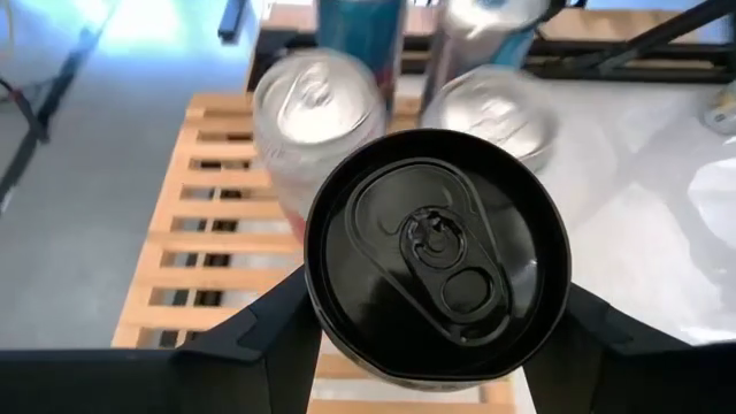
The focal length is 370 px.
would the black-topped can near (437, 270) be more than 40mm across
Yes.
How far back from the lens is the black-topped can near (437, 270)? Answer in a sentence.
The distance from the camera to the black-topped can near (437, 270) is 7.4cm.
